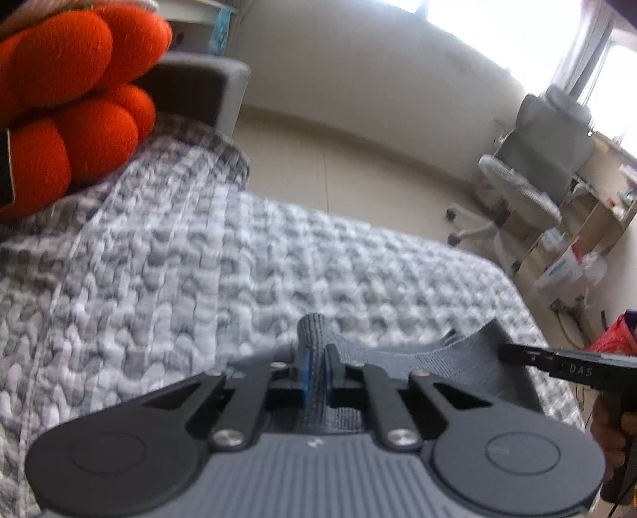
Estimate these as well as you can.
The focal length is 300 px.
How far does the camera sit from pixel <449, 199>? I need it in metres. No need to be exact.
1.89 metres
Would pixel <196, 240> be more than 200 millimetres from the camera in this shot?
yes
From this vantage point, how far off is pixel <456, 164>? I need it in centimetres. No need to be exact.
203 centimetres
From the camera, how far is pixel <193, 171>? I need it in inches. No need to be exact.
16 inches
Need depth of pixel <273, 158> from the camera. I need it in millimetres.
1465 millimetres
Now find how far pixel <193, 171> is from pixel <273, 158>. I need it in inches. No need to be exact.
46 inches
